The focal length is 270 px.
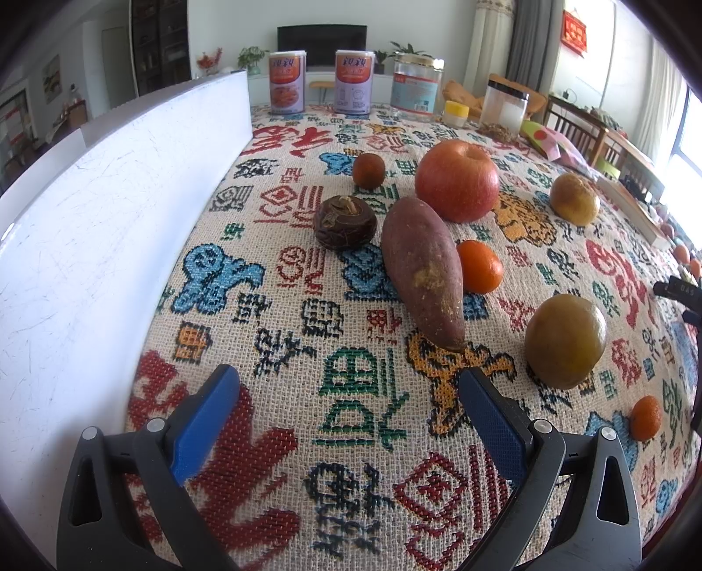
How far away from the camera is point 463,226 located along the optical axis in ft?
0.651

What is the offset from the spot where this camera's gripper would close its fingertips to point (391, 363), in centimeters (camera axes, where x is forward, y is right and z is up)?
(-0.7, 2.1, 0.1)

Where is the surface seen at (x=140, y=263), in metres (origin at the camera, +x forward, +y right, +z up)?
(0.117, -0.114, 0.015)

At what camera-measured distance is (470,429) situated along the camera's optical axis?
0.337 feet

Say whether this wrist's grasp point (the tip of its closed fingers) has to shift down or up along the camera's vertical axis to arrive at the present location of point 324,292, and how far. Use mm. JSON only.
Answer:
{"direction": "up", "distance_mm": 34}

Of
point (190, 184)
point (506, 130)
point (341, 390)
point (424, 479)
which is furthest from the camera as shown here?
point (506, 130)

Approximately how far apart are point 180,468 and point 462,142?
245mm

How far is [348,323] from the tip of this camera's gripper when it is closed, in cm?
2.0

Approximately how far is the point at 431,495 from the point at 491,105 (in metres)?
0.565

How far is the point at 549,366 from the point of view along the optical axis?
0.330 ft

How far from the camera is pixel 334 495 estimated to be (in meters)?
0.085

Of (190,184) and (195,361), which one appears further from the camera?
(190,184)

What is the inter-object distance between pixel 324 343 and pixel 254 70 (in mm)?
3018

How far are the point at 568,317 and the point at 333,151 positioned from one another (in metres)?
0.274

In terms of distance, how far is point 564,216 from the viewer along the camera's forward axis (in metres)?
0.222

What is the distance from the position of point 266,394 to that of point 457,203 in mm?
172

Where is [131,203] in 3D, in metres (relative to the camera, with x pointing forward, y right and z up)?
(0.102, -0.112, 0.046)

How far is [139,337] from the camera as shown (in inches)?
4.49

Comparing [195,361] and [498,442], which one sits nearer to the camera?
[498,442]

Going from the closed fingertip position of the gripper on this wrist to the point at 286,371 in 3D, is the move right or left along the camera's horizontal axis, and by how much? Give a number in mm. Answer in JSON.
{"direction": "left", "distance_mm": 28}

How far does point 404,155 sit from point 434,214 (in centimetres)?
18.2

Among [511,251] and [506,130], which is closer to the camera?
[511,251]

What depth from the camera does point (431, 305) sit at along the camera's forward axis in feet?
0.387

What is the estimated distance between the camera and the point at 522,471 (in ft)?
0.168

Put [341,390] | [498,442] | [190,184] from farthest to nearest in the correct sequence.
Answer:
[190,184] > [341,390] > [498,442]

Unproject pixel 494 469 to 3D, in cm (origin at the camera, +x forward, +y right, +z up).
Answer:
(8.9, 6.6, -8.0)

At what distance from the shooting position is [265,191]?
0.214 m
